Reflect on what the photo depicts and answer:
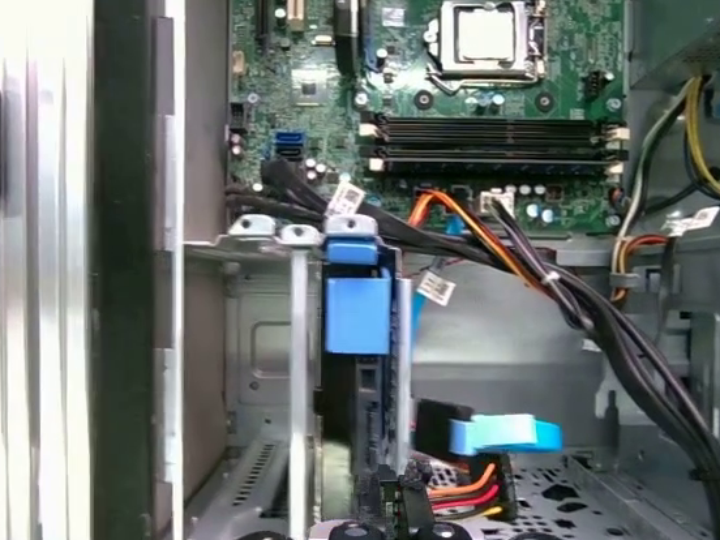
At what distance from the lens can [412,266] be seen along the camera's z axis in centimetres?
27.7

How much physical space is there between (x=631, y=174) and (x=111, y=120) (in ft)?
0.982

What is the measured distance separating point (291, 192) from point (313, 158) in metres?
0.062

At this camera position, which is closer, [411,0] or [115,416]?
[115,416]

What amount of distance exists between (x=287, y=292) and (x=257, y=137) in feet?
0.321

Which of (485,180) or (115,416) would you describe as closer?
(115,416)

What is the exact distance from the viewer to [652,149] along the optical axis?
31.7cm

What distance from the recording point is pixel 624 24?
0.326 metres

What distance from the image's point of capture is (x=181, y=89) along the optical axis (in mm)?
171

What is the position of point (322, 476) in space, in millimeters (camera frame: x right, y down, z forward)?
(-13, 74, 181)

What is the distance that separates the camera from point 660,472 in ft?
0.916

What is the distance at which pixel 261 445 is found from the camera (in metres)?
0.306

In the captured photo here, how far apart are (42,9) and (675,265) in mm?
412

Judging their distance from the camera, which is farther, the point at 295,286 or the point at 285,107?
the point at 285,107

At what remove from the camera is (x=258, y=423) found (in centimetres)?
32.7

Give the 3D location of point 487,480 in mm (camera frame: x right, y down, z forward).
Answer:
(44, 73, 176)

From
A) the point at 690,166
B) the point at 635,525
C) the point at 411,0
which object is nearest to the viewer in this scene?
the point at 635,525

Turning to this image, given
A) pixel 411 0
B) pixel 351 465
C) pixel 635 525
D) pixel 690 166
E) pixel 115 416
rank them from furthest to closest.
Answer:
1. pixel 411 0
2. pixel 690 166
3. pixel 635 525
4. pixel 351 465
5. pixel 115 416

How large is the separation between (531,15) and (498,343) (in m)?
0.205

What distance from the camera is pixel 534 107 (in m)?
0.322

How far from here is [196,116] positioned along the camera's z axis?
24.8 cm

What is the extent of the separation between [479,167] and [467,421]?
0.553 ft

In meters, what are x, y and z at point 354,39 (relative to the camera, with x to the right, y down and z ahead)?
(-0.003, -0.114, 0.260)
